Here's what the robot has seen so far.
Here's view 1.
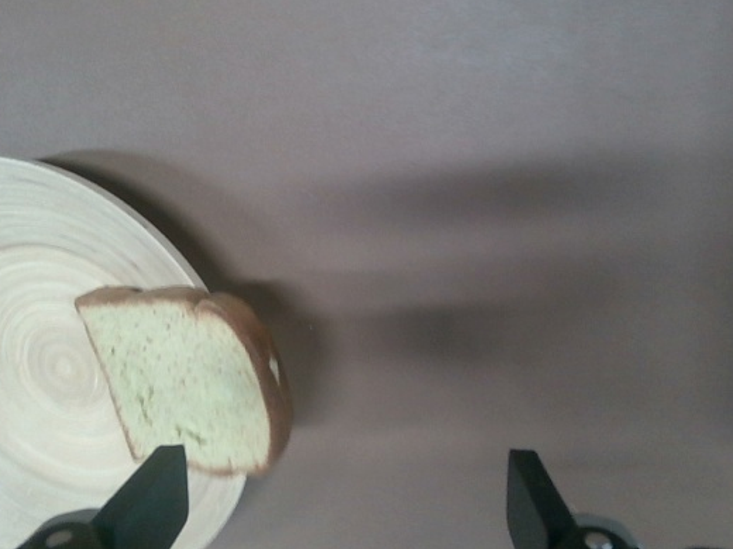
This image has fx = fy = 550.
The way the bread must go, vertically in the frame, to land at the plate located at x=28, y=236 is up.
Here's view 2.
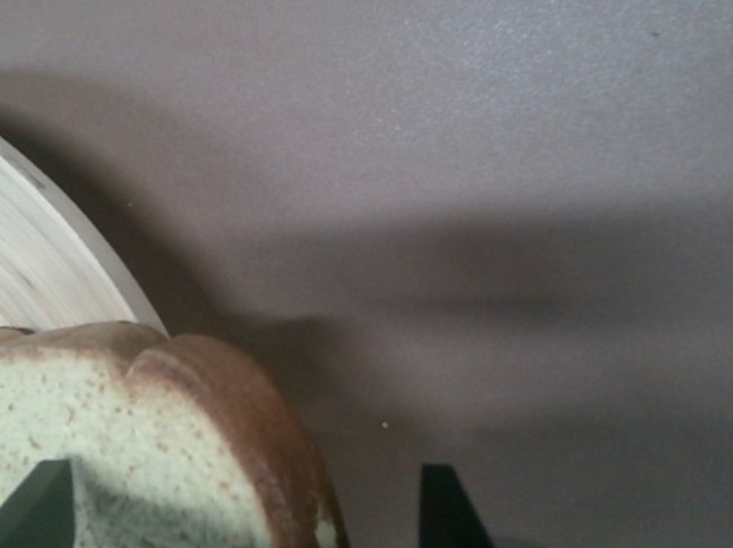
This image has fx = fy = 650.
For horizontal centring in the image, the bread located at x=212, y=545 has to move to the right.
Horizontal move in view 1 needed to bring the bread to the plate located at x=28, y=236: left.
